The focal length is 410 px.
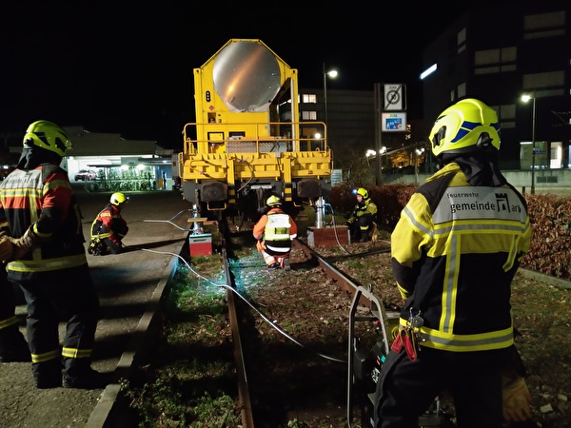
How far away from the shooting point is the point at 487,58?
151ft

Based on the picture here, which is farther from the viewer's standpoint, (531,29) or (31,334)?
(531,29)

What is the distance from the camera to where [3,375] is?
390 cm

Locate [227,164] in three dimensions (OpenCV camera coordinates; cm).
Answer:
(-125, -109, 887)

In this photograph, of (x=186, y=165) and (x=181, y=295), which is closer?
(x=181, y=295)

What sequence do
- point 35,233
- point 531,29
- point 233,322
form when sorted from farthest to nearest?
point 531,29 → point 233,322 → point 35,233

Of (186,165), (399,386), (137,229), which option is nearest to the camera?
(399,386)

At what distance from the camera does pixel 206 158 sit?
881cm

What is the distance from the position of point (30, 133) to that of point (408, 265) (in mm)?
3385

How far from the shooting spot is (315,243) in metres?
10.2

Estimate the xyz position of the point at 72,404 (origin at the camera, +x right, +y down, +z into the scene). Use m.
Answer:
(-1.76, 1.58, 3.37)

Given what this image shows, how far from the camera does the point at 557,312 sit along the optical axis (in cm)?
540

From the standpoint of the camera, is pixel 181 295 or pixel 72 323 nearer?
pixel 72 323

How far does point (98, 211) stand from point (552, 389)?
17.6m

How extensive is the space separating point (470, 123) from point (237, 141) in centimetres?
770

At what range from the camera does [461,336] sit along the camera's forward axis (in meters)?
1.93

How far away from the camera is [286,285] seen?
718 centimetres

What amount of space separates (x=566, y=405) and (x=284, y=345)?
9.02 ft

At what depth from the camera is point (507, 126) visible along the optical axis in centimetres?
4541

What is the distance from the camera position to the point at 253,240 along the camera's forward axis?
39.4ft

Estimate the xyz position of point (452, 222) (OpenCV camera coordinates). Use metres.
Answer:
(0.78, 0.04, 1.90)

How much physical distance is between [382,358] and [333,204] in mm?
17434

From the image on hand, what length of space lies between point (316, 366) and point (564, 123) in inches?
1872
